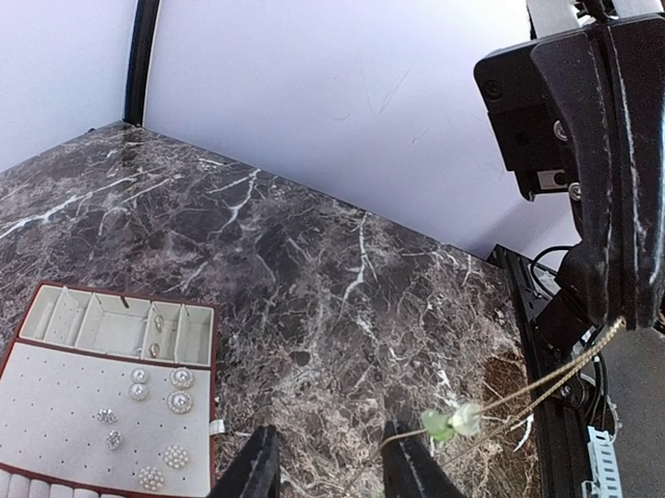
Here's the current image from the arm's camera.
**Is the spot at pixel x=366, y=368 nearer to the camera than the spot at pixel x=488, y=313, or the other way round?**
spot at pixel x=366, y=368

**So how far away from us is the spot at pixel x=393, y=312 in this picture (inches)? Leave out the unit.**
14.1

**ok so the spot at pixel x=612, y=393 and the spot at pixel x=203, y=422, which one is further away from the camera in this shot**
spot at pixel x=612, y=393

